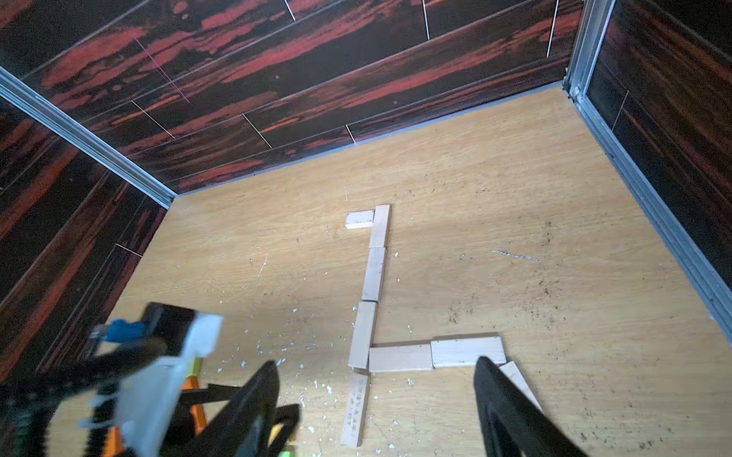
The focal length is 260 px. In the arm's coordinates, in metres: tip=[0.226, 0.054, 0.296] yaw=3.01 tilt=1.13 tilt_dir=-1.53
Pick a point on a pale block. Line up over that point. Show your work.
Pale block: at (453, 353)
Going straight down, the gripper lands at: (448, 412)
Gap right in the image ≈ 0.018 m
Gap up in the image ≈ 0.059 m
Image right, in the arm's axes = (cos(yaw), sin(yaw)) = (cos(3.01), sin(3.01)) = (-0.991, 0.131)
Image up, in the arm's axes = (-sin(yaw), cos(yaw)) = (-0.131, -0.991)
Move = gap right × image right + gap up × image up = 0.018 × (-0.991, 0.131) + 0.059 × (-0.131, -0.991) = (-0.026, -0.056) m
New position = tip + move = (0.226, 0.054) + (-0.026, -0.056) = (0.200, -0.002) m
Length of the move = √((-0.026)² + (-0.056)²) = 0.062 m
Already lined up (within 0.02 m)? 0.062 ≥ 0.02, so no
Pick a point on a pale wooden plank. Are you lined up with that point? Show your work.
Pale wooden plank: at (377, 253)
Going straight down, the gripper lands at: (448, 412)
Gap right in the image ≈ -0.083 m
Gap up in the image ≈ 0.218 m
Image right, in the arm's axes = (cos(yaw), sin(yaw)) = (cos(3.01), sin(3.01)) = (-0.991, 0.131)
Image up, in the arm's axes = (-sin(yaw), cos(yaw)) = (-0.131, -0.991)
Move = gap right × image right + gap up × image up = -0.083 × (-0.991, 0.131) + 0.218 × (-0.131, -0.991) = (0.054, -0.227) m
New position = tip + move = (0.226, 0.054) + (0.054, -0.227) = (0.280, -0.173) m
Length of the move = √(0.054² + (-0.227)²) = 0.233 m
Lined up (within 0.02 m)? 0.233 ≥ 0.02, so no
